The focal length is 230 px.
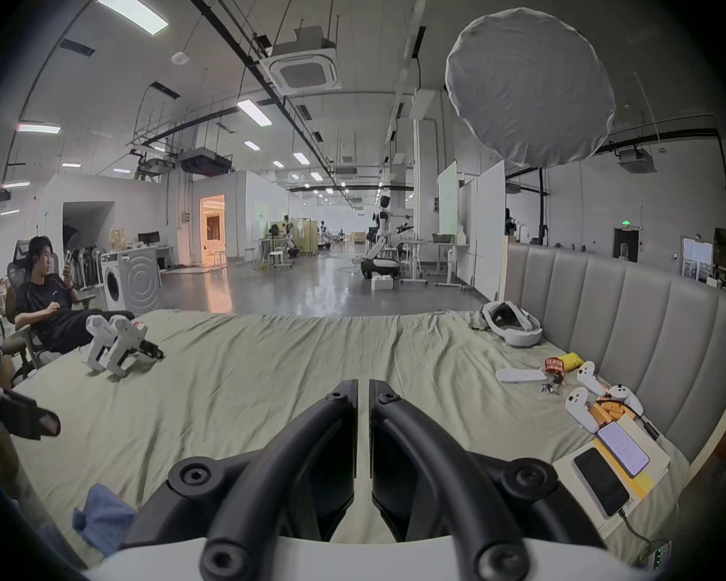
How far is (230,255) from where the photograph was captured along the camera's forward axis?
628.3 centimetres

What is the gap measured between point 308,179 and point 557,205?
8.046 metres

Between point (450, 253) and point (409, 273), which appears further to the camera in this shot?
point (409, 273)

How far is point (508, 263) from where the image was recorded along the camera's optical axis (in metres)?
0.954

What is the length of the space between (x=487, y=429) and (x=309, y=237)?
6.867 m

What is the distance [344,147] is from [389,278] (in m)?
5.559

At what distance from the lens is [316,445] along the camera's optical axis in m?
0.062

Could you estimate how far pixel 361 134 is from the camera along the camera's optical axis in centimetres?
616.5

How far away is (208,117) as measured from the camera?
130.21 inches

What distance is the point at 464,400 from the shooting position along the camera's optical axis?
0.468 metres

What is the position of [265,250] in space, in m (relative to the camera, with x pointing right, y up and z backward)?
(-2.781, 1.126, -6.216)

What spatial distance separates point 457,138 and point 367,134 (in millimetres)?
2740

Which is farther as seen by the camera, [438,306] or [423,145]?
[423,145]

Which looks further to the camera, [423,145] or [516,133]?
[423,145]

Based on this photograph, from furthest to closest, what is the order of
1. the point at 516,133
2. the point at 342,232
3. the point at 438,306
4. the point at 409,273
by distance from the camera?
the point at 342,232, the point at 409,273, the point at 438,306, the point at 516,133

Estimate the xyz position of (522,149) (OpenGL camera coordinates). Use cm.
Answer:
(79.1, 69.8, -82.9)

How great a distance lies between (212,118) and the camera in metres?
3.387

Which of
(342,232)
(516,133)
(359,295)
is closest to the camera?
(516,133)

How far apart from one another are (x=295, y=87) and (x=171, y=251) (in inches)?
230.06

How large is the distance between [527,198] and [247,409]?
28.703 ft

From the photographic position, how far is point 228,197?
19.514 feet

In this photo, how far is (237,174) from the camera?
5.836 m

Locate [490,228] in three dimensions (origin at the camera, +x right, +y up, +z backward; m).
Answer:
(1.653, 0.797, -2.646)
